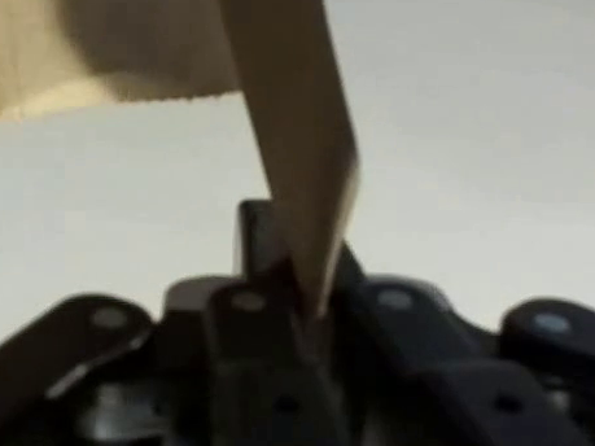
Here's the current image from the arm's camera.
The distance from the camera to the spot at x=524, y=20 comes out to 1.019 m.
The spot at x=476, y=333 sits 0.133 m from the camera.
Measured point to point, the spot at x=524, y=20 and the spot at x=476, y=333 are 0.935 m apart.
